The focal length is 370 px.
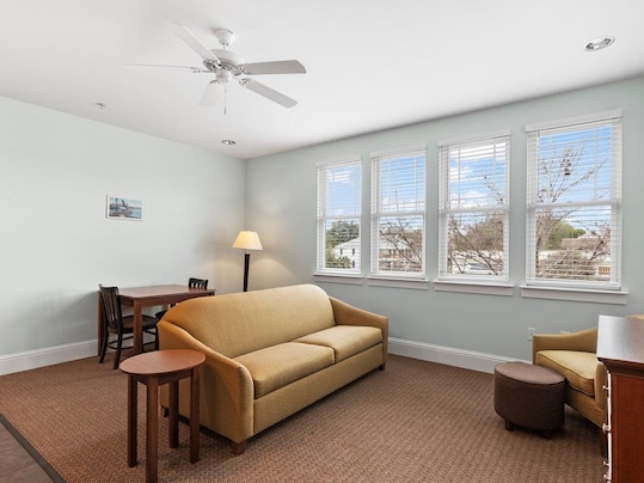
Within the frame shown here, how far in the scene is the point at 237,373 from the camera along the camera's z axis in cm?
225

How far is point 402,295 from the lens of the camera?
436 cm

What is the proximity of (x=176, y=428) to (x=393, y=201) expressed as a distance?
10.9 ft

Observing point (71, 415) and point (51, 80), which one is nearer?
point (71, 415)

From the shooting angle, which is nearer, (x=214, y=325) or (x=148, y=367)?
(x=148, y=367)

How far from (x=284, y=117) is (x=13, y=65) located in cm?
238

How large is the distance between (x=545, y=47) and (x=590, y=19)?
343 millimetres

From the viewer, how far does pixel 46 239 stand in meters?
4.07

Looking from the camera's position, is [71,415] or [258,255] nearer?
[71,415]

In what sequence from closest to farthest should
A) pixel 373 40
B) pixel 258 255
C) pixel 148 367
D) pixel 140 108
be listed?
pixel 148 367 → pixel 373 40 → pixel 140 108 → pixel 258 255

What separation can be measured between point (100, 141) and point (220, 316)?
3.06 meters

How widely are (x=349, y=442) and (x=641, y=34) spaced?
340 cm

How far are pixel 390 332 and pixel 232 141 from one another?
3.34 m

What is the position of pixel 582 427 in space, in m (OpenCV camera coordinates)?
(1.89, 1.35, 2.58)

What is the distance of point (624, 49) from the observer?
263 cm

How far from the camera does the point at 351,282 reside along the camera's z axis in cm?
483

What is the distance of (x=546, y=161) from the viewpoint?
3.49 metres

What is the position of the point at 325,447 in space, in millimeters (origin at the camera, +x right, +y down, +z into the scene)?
(26, 1347, 2373)

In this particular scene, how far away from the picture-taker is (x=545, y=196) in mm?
3480

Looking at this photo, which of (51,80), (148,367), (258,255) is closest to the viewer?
(148,367)

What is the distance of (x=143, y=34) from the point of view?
103 inches

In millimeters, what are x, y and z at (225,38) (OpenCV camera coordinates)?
(-670, -1408, 2585)

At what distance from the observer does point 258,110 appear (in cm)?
398
